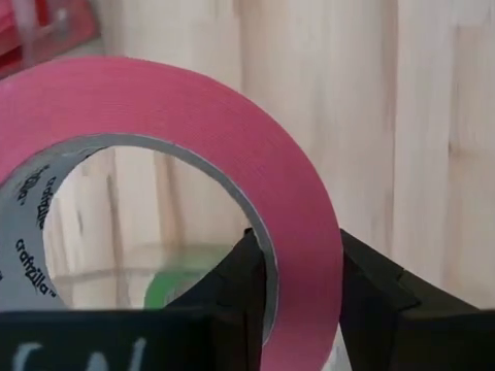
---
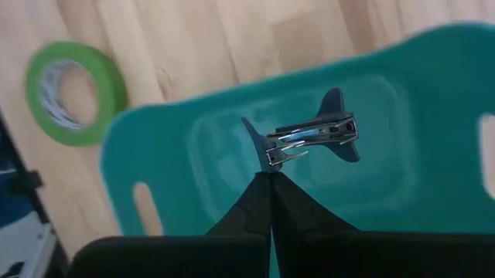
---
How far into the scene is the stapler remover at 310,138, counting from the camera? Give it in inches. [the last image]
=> 4.3
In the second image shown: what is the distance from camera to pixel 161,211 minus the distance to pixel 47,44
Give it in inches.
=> -3.0
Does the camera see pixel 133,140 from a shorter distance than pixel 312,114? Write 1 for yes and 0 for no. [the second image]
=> 1
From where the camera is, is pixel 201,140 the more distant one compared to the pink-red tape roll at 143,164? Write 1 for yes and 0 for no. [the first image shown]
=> 0
